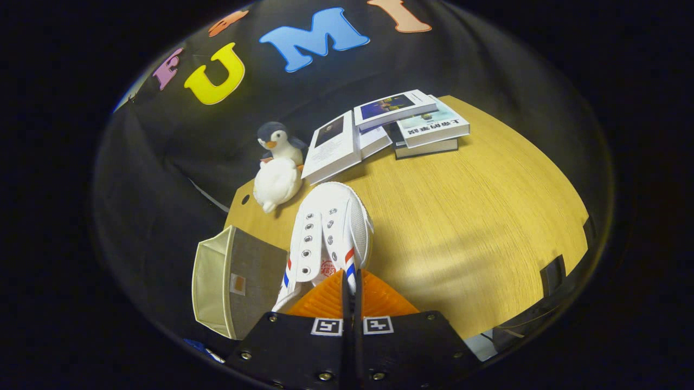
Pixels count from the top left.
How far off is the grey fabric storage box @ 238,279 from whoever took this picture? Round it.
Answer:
Around 23 cm
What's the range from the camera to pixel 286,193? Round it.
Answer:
Around 49 cm
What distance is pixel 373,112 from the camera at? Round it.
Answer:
Around 45 cm
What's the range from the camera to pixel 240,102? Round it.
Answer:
Around 54 cm
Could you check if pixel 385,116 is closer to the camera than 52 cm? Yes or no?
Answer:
Yes
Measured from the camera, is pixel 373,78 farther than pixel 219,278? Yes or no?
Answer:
Yes
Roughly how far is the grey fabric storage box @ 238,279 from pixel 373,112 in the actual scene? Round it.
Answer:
Around 56 cm
